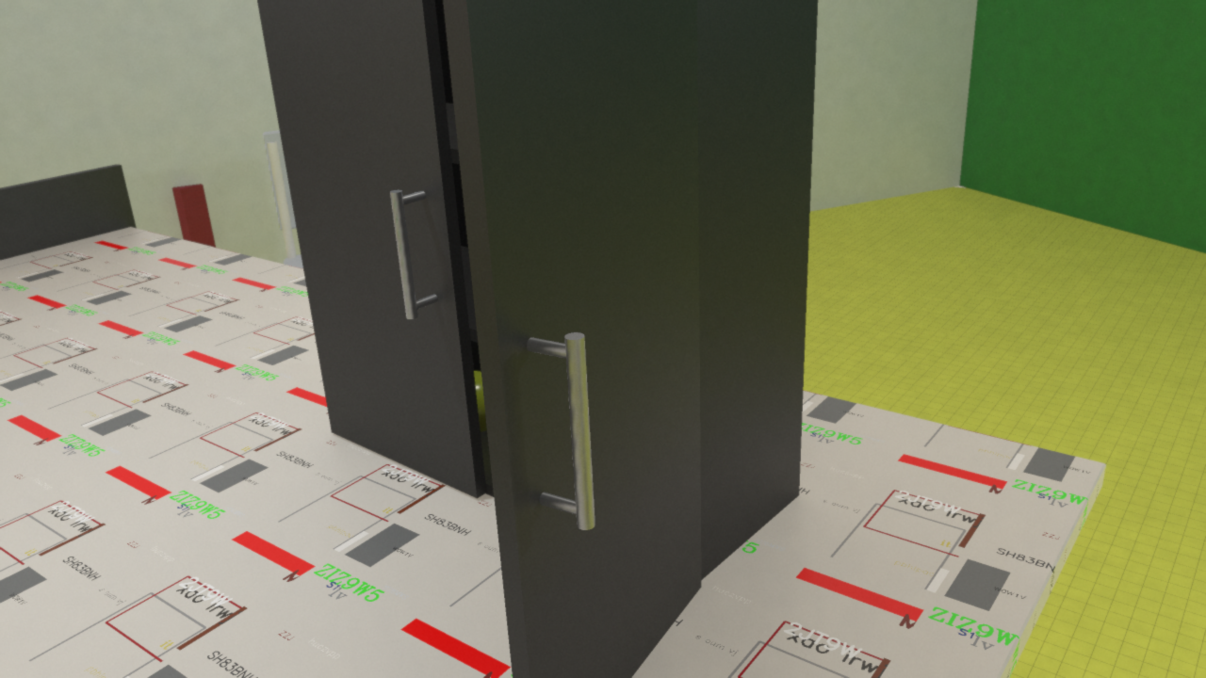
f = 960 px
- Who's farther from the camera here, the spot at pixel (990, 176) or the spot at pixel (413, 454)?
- the spot at pixel (990, 176)
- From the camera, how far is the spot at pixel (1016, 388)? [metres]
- ~2.968 meters
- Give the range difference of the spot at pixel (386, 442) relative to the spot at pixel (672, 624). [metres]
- ~0.275 meters
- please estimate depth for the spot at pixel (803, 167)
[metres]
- ~0.836 meters
